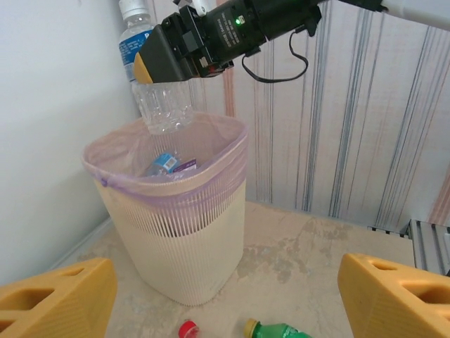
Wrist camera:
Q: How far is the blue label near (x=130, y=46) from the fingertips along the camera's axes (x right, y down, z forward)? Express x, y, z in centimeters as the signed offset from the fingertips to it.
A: [-10.8, -17.6, 22.5]
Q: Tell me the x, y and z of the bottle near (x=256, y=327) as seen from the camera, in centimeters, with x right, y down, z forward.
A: [5.6, 25.8, 43.8]
